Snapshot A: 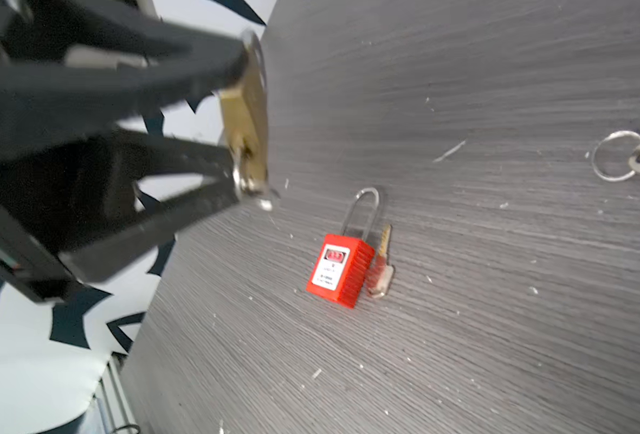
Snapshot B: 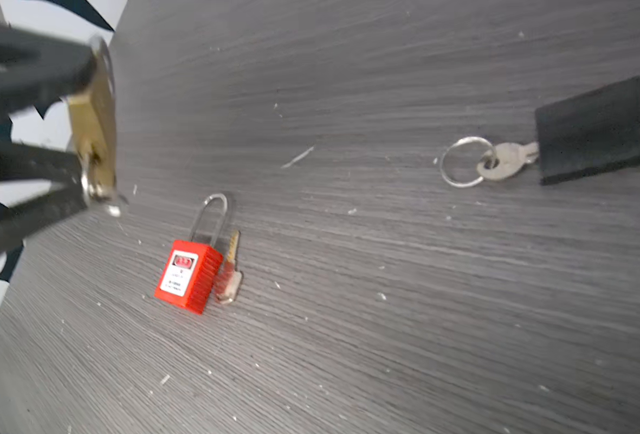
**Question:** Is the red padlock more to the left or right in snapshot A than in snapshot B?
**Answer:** right

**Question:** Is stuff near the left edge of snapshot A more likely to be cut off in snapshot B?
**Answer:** yes

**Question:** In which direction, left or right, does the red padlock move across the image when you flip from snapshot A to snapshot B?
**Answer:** left

